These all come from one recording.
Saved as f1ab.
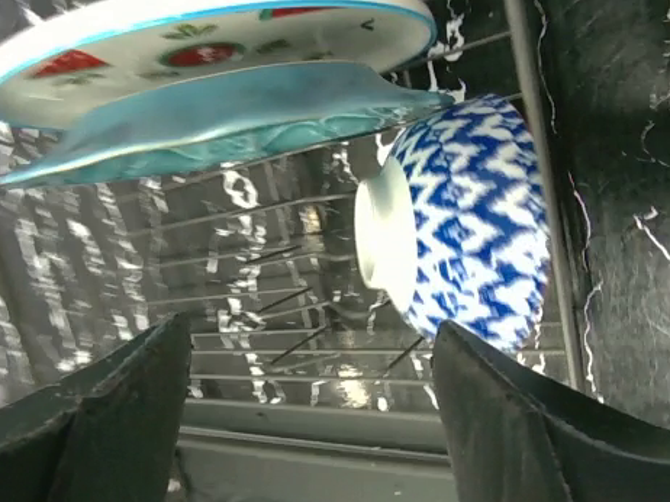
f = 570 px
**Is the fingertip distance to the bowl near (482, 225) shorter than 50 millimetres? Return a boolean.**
False

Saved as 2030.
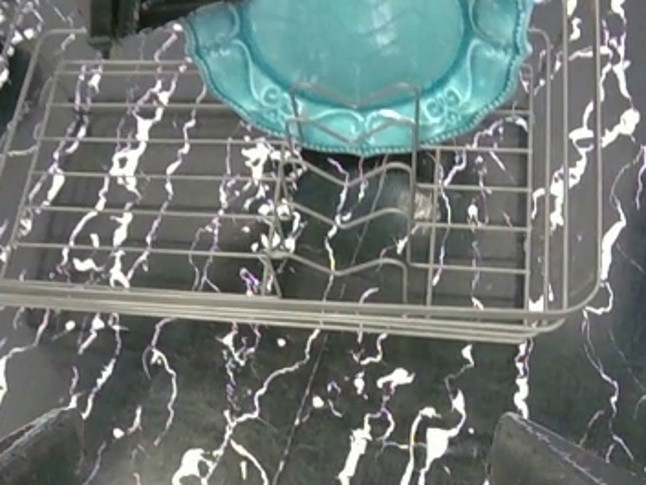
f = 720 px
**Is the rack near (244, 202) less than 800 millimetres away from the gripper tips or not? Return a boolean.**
True

